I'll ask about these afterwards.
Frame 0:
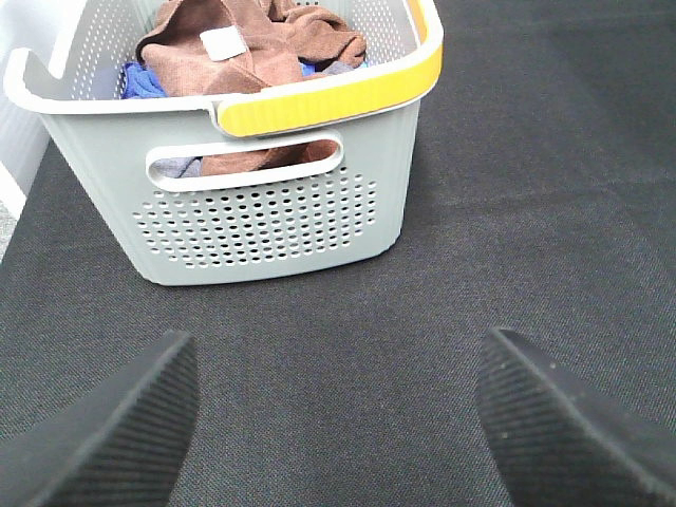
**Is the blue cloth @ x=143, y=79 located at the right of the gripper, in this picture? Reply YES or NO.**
NO

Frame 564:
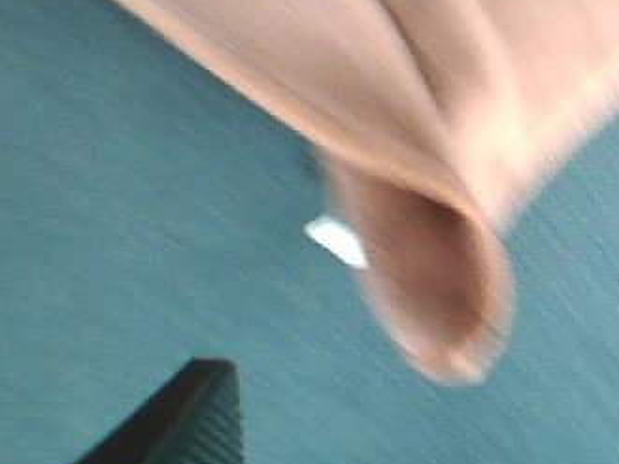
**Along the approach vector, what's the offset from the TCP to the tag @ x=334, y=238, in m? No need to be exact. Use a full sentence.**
Moving straight along its axis, the tool tip reaches the level of the tag @ x=334, y=238 after 0.11m.

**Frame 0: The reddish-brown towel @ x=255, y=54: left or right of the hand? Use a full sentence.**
Relative to my fingers, the reddish-brown towel @ x=255, y=54 is on my left.

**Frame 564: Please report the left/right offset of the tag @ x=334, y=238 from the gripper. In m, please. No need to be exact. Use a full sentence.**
The sideways correction needed to align the end effector with the tag @ x=334, y=238 is 0.02m to the left.

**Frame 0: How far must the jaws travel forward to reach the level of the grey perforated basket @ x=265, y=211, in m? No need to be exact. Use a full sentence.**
Depth-wise, along the approach, the grey perforated basket @ x=265, y=211 lies in front of the fingers by 0.24m.

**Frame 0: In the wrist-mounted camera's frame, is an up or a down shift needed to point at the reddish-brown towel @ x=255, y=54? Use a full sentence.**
To aim directly at the reddish-brown towel @ x=255, y=54, the end effector must shift, in its own camera frame, up.

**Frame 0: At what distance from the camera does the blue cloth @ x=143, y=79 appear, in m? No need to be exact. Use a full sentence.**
From where the picture was taken, the blue cloth @ x=143, y=79 is about 0.49m away.

